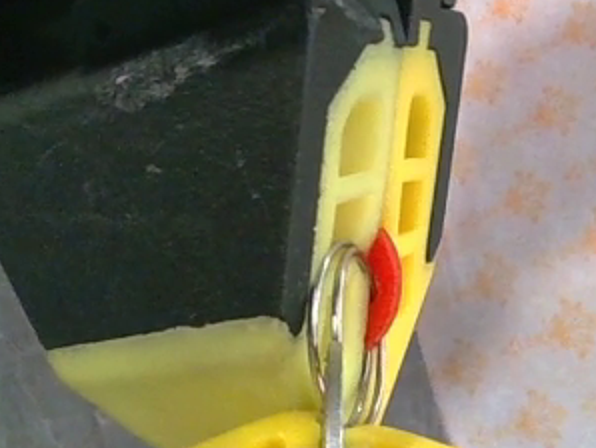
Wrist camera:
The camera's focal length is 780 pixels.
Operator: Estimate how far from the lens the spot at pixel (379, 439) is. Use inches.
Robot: Roughly 3.3 inches from the viewpoint.
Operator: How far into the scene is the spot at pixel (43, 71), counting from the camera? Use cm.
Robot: 10.3 centimeters from the camera.
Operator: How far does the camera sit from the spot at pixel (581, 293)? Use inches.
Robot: Its depth is about 29.6 inches.
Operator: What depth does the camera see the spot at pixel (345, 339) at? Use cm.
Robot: The depth is 9.9 centimeters.
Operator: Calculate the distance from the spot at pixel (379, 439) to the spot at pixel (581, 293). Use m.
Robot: 0.720 meters or so.
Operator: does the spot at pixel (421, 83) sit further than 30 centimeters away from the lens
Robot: No.
